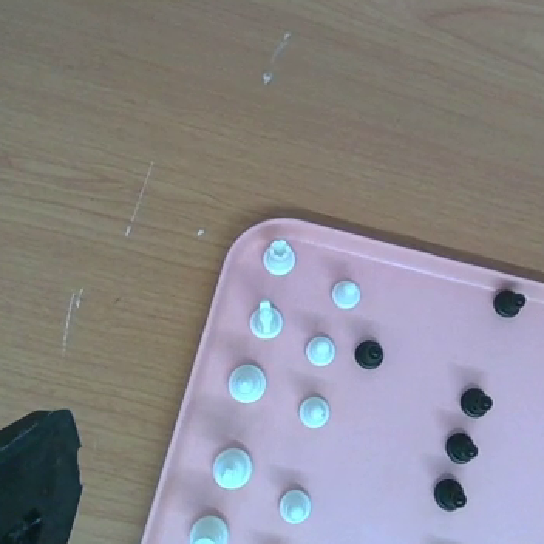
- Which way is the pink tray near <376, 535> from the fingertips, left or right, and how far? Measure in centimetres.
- 1.0 cm right
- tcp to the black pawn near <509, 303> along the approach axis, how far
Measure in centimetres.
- 22.8 cm
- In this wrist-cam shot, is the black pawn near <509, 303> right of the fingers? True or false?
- true
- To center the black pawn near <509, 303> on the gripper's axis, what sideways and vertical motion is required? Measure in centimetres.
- 8.7 cm right; 11.4 cm down
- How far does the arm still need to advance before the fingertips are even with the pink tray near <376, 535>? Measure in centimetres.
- 14.5 cm
